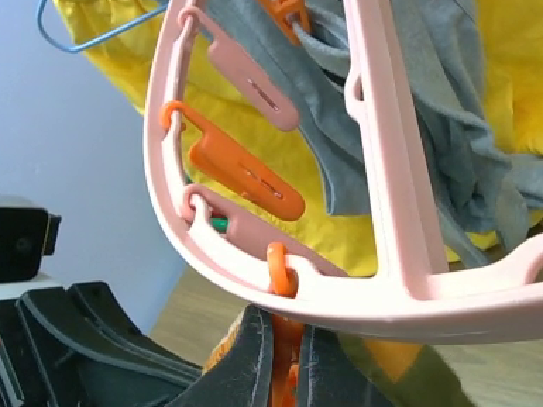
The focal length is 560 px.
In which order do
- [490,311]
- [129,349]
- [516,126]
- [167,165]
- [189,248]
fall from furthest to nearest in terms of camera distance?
[516,126], [129,349], [167,165], [189,248], [490,311]

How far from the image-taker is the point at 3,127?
771 mm

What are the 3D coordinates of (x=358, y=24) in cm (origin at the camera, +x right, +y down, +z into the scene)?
(2.0, -4.1, 13.0)

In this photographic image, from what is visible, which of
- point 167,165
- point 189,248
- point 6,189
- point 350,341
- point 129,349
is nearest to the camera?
point 350,341

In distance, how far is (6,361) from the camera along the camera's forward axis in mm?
256

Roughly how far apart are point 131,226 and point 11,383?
63.9cm

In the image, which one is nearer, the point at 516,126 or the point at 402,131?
the point at 402,131

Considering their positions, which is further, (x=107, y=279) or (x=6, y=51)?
(x=107, y=279)

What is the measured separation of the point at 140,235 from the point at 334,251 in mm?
413

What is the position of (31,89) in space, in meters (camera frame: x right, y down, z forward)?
(-0.325, -0.154, 0.794)

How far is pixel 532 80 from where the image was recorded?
49.1cm

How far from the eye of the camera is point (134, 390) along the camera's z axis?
0.25m

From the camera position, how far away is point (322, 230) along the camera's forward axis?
580 mm

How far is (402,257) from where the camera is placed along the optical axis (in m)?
0.10

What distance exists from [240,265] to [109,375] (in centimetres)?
14.7

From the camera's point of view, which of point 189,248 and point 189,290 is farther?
point 189,290

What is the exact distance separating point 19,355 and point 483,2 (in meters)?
0.40

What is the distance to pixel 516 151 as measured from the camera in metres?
0.51

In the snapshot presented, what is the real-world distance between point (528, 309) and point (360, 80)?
0.06 metres

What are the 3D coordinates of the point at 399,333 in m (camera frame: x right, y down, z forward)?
(0.025, 0.025, 0.104)

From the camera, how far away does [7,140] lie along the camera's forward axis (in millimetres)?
774

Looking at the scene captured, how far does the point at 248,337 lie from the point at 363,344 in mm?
26

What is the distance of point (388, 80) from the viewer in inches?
4.87
